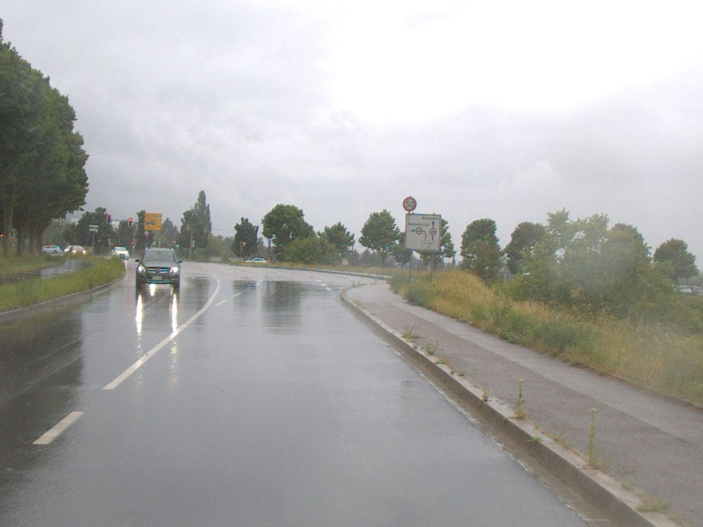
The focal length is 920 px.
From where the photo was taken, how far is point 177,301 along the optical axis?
127 ft

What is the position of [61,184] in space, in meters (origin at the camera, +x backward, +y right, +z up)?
(-57.93, -18.64, 4.85)

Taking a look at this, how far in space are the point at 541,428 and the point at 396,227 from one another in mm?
31771

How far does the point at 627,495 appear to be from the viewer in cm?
558

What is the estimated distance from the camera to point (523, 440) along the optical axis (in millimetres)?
7715

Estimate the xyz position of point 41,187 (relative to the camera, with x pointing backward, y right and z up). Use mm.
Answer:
(-57457, -19780, 4617)

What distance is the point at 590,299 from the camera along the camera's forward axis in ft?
92.3

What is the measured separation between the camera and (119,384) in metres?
10.8

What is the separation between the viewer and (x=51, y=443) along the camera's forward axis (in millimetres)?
7410

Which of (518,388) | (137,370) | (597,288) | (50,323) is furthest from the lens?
(597,288)

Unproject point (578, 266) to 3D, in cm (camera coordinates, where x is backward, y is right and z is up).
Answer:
(-2734, 666, -8)

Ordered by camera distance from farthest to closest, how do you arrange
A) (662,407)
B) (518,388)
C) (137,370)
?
(137,370) → (518,388) → (662,407)

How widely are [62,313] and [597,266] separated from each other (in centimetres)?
1573

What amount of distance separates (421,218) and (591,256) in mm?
12827

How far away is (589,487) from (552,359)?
7.18 metres

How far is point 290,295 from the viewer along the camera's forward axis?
129ft

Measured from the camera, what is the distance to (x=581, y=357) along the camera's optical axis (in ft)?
41.5

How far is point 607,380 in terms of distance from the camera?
36.2 ft

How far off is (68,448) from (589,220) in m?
23.8

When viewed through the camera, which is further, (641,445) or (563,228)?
(563,228)

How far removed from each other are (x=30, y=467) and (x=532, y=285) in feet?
73.5

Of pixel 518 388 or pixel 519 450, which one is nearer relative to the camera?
pixel 519 450

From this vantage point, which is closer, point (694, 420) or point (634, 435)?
point (634, 435)
